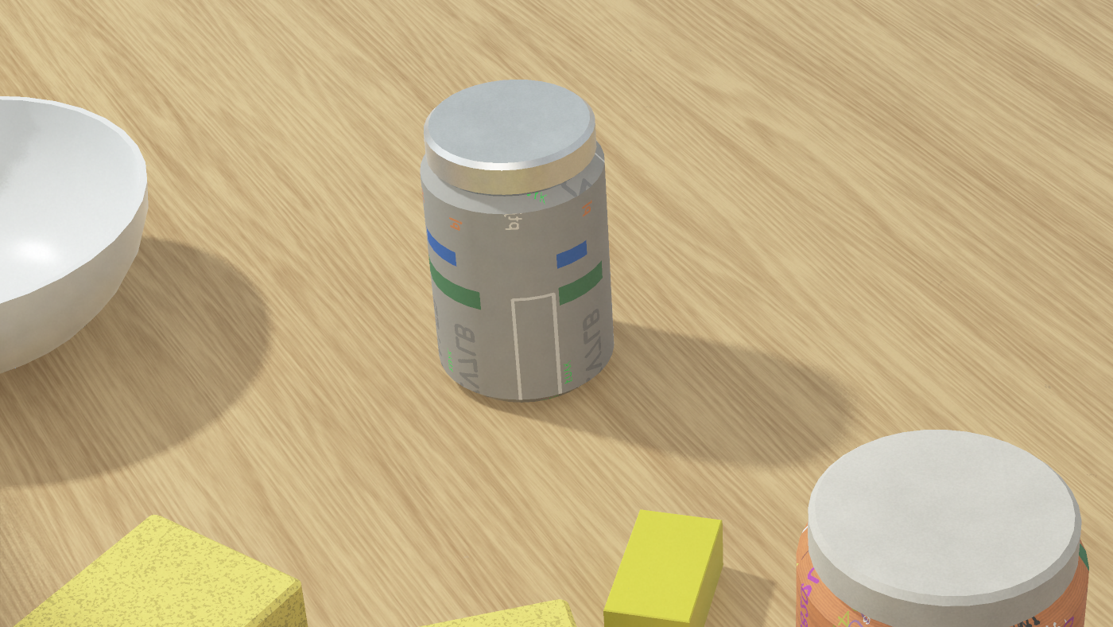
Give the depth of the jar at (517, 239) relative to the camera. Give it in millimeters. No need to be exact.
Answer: Approx. 932 mm
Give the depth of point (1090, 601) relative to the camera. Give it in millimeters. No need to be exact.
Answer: Approx. 870 mm
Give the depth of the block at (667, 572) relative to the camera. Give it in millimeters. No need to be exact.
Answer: Approx. 861 mm
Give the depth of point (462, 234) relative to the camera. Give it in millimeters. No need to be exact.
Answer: Approx. 937 mm
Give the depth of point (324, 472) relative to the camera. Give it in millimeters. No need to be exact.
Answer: Approx. 955 mm
